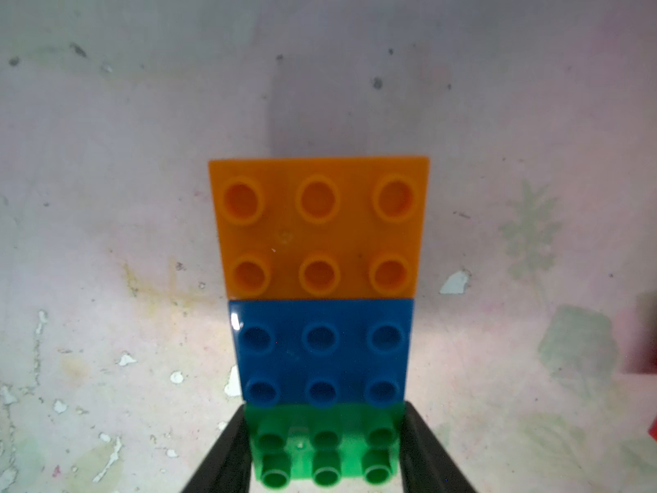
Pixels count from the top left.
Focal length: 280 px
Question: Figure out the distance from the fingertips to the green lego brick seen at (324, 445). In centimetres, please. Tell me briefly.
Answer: I estimate 1.6 cm.

